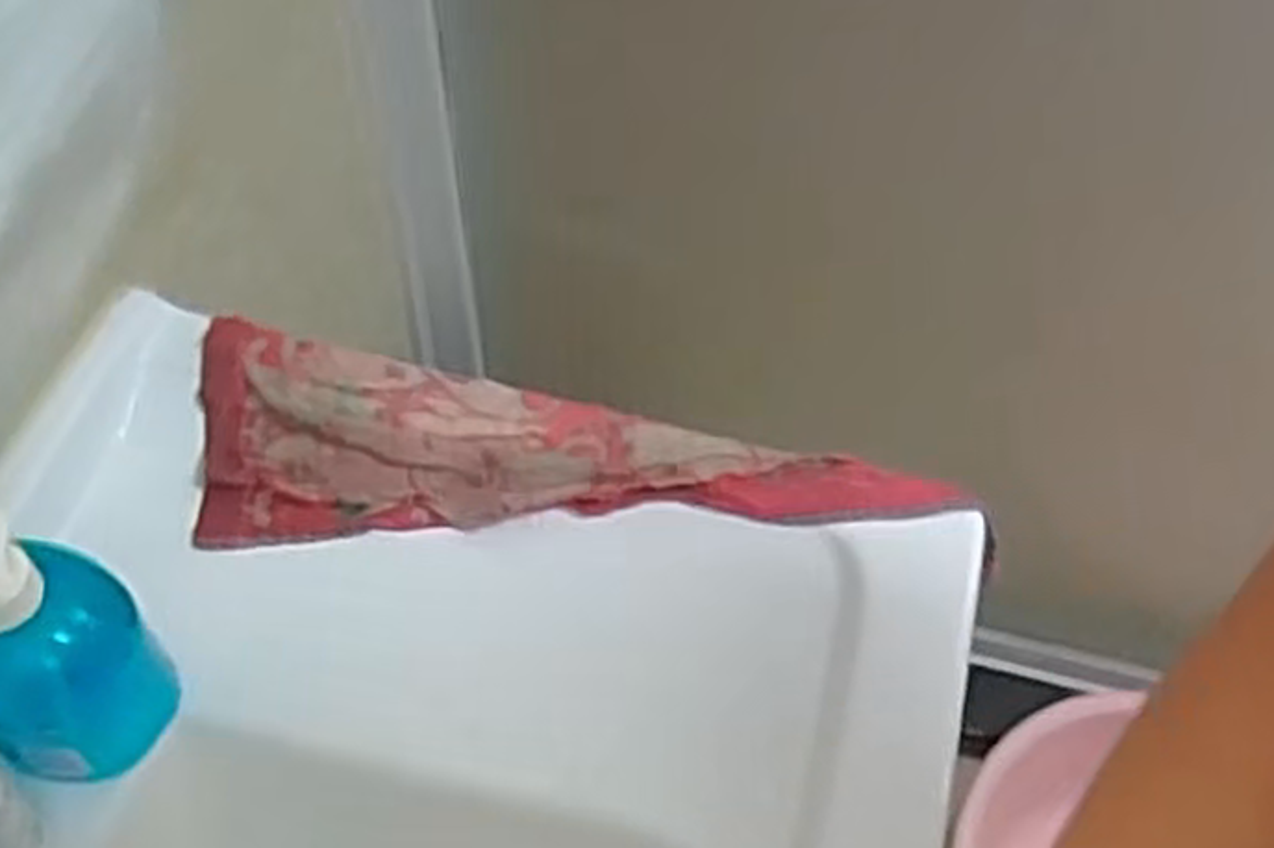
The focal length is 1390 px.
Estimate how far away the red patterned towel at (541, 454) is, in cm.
72.8
